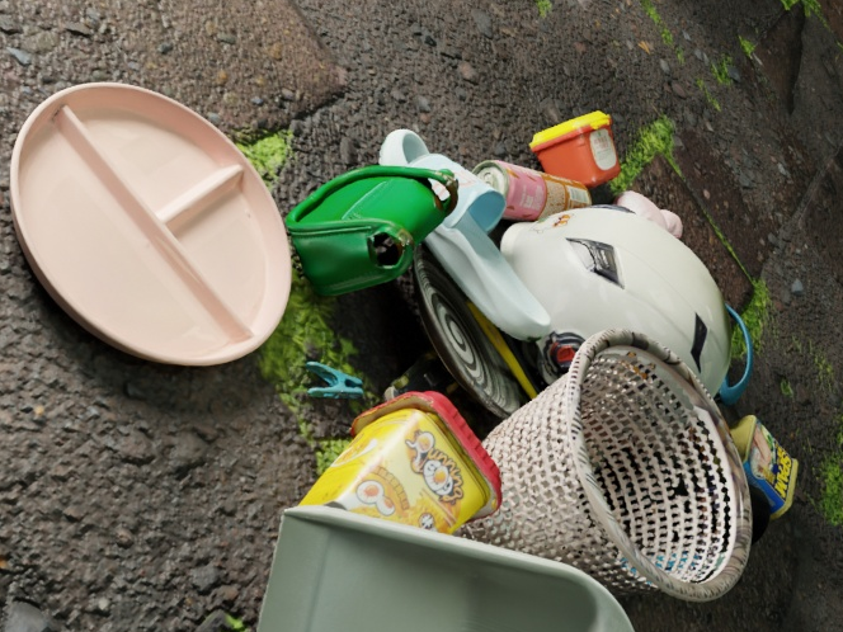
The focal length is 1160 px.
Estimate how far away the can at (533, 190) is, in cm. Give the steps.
Opposite edges: (474, 173), (590, 204)
Real size ≈ 12.7 cm
Size in pixels = √((590 − 474)² + (204 − 173)²) = 120 px
Distance = focal length × real size / size in pixels = 1160 × 12.7 / 120 = 122.8 cm
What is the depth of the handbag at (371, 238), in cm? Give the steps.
Opposite edges: (292, 248), (458, 182)
Real size ≈ 14.8 cm
Size in pixels = √((458 − 292)² + (248 − 182)²) = 179 px
Distance = focal length × real size / size in pixels = 1160 × 14.8 / 179 = 95.9 cm
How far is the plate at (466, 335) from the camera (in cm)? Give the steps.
Opposite edges: (414, 257), (512, 414)
Real size ≈ 16.6 cm
Size in pixels = √((512 − 414)² + (414 − 257)²) = 185 px
Distance = focal length × real size / size in pixels = 1160 × 16.6 / 185 = 104.1 cm
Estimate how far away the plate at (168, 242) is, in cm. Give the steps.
Opposite edges: (152, 90), (152, 361)
Real size ≈ 20.0 cm
Size in pixels = 361 − 90 = 271 px
Distance = focal length × real size / size in pixels = 1160 × 20.0 / 271 = 85.6 cm
